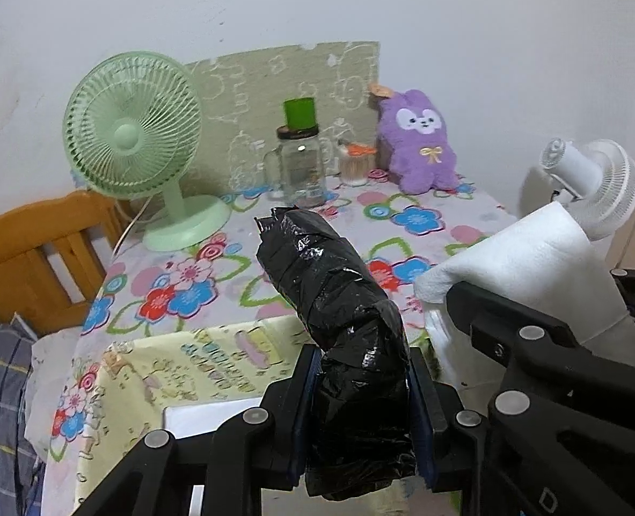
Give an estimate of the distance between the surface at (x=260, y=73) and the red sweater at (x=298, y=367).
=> No red sweater in view, so I can't say.
